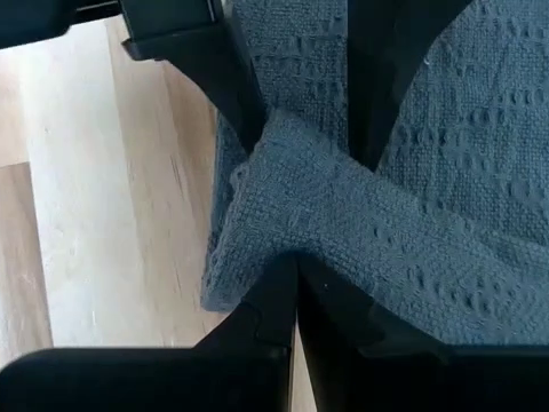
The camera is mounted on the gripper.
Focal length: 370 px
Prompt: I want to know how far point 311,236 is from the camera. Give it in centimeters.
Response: 10.8 centimeters.

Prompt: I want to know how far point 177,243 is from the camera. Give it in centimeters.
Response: 16.6 centimeters.

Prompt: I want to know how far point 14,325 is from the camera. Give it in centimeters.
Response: 16.3 centimeters.

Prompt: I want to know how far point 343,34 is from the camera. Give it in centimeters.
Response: 16.8 centimeters.

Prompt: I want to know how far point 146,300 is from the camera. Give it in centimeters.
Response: 16.4 centimeters.

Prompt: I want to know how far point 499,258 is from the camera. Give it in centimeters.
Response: 14.7 centimeters.

